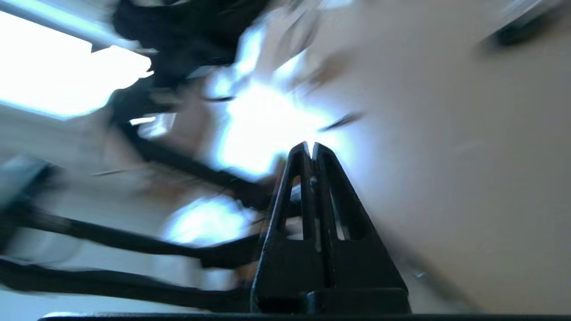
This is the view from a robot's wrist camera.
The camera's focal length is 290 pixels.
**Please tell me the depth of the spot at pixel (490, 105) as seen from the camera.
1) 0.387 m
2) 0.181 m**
1) 0.387 m

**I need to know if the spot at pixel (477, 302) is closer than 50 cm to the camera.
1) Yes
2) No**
1) Yes

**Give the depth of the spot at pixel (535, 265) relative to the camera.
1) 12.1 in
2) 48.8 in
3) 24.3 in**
1) 12.1 in

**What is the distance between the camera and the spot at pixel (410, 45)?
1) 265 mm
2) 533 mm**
2) 533 mm

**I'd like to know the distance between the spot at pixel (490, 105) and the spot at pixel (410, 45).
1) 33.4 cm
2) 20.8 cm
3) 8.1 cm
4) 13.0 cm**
2) 20.8 cm

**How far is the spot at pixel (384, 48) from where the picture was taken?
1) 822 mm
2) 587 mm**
2) 587 mm

